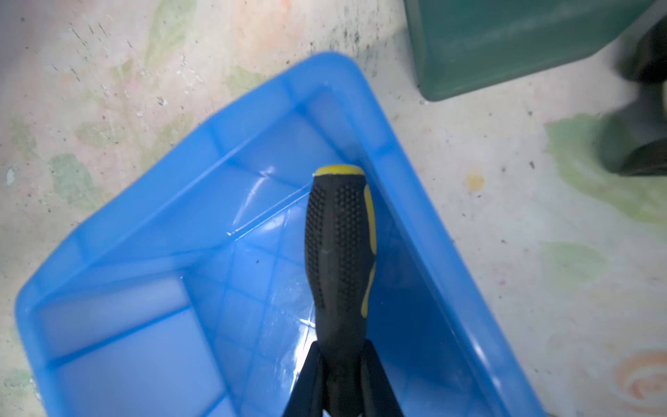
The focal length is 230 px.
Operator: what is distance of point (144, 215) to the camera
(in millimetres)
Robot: Around 65 millimetres.
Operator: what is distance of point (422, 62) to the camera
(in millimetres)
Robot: Around 89 millimetres.
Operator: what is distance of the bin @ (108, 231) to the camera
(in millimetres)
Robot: Around 67 millimetres.
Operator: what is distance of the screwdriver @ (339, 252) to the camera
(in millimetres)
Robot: Around 65 millimetres.
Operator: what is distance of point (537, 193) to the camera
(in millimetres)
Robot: Around 94 millimetres.
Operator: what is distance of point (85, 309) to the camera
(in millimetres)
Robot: Around 87 millimetres.
